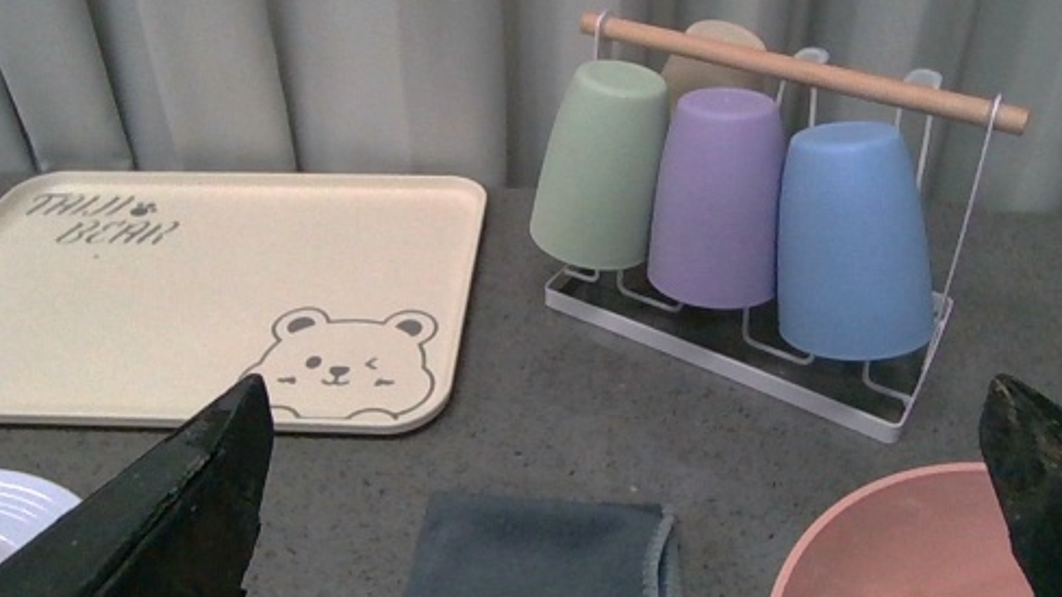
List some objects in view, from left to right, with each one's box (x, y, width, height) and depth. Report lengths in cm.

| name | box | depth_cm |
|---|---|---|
| green cup | [530, 59, 137, 210] | 50.0 |
| cup drying rack | [545, 13, 484, 430] | 48.5 |
| purple cup | [647, 87, 139, 221] | 45.3 |
| beige cup | [662, 20, 105, 93] | 50.5 |
| blue cup | [777, 122, 157, 238] | 42.3 |

